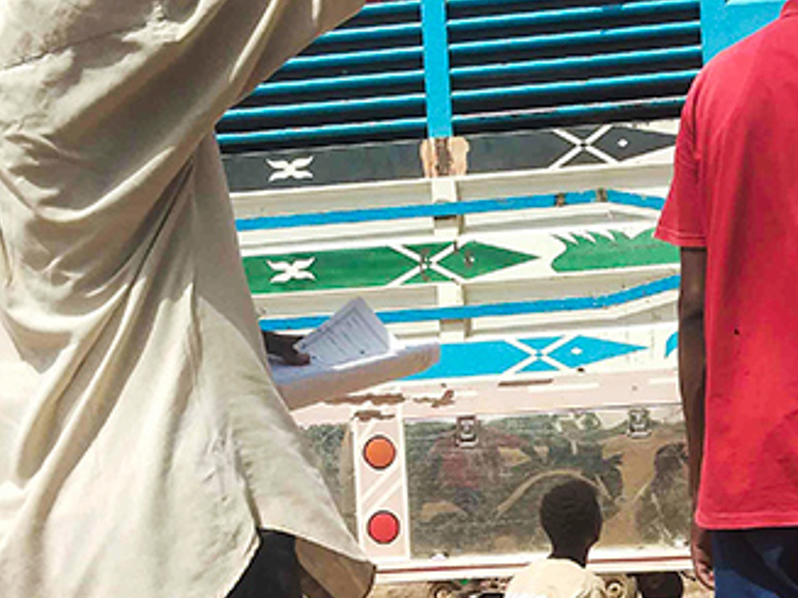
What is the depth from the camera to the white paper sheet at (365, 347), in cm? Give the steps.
Opposite edges: (279, 396), (439, 344)
Physical size across the line of sight ≈ 24.1 cm
Apparent size = √((439 - 279)² + (396 - 344)²) = 168 px
Focal length ≈ 1670 px
Depth = focal length × physical size / apparent size = 1670 × 24.1 / 168 = 239.6 cm
